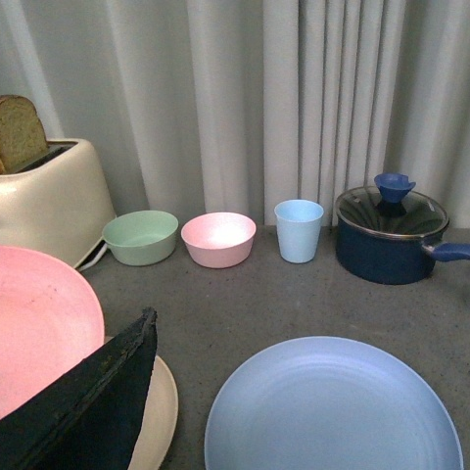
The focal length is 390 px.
Q1. Is the target, the pale plate @ (316, 401), left or right of where the fingers are? Answer in a sentence.
A1. With respect to the fingers, the pale plate @ (316, 401) is located on the right.

Q2. Need depth of the pale plate @ (316, 401) from the camera. Answer in a sentence.
A2. The image puts the pale plate @ (316, 401) at a depth of 39.3 cm.

